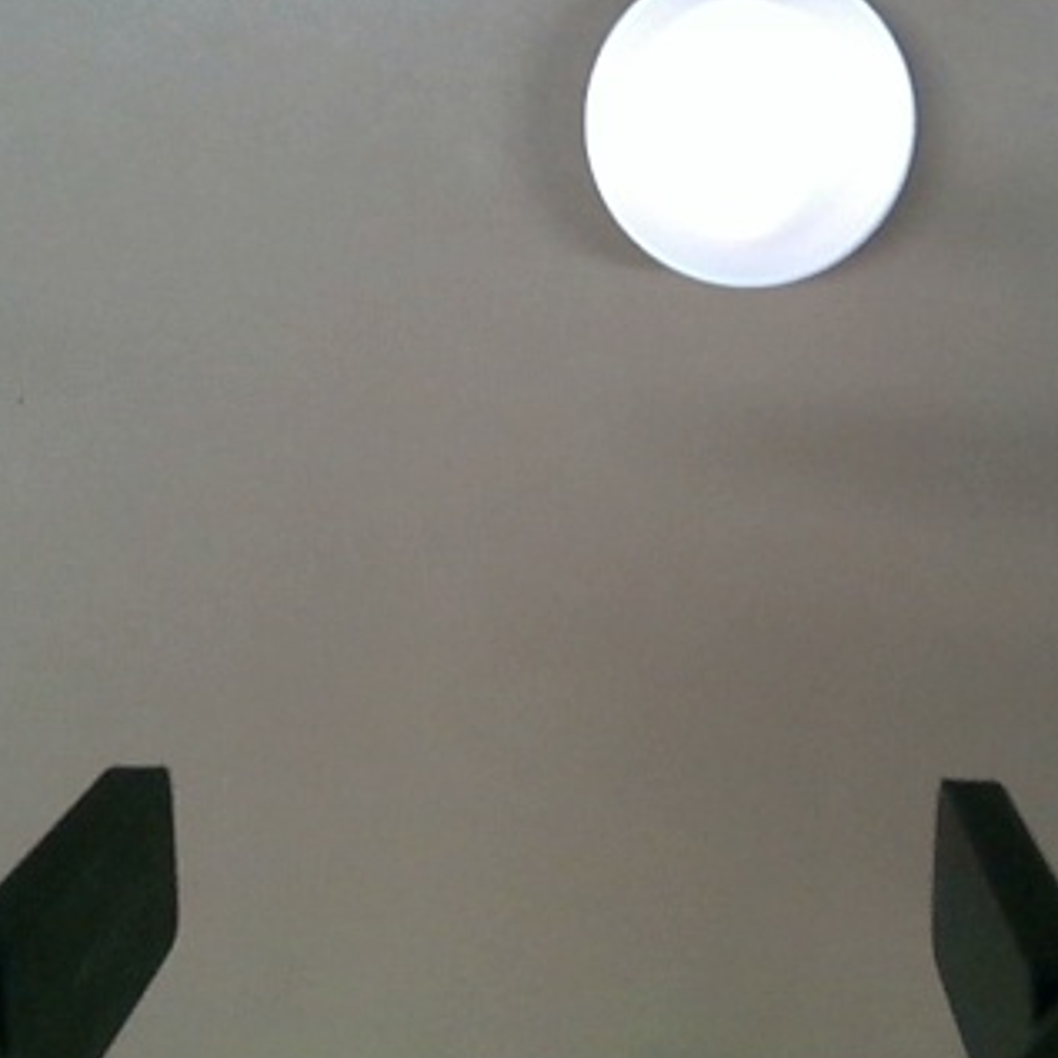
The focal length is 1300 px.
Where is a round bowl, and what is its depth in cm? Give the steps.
Pixel: (752, 125)
Opposite edges: (585, 121), (916, 121)
Span in the image = 916 − 585 = 331 px
True span ≈ 12.4 cm
Distance from the camera = focal length × true span / span in the image = 1300 × 12.4 / 331 = 48.7 cm
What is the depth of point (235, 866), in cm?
59.7
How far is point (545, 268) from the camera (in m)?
0.53
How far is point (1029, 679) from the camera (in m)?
0.57
